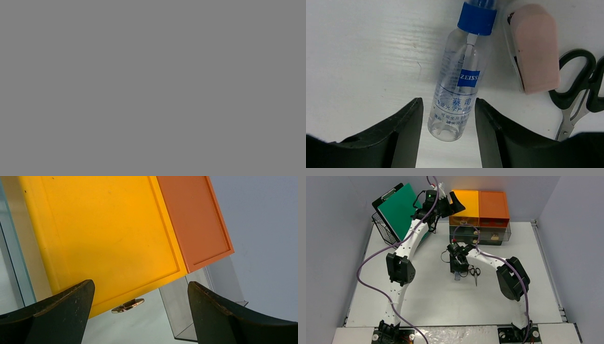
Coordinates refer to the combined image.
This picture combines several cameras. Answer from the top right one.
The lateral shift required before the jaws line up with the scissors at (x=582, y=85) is 106 millimetres to the right.
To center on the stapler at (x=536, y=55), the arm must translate right.
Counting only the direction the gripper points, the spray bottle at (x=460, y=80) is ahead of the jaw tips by 7 millimetres.
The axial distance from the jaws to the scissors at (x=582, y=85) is 15 millimetres.
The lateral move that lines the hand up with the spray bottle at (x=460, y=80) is 8 millimetres to the right.
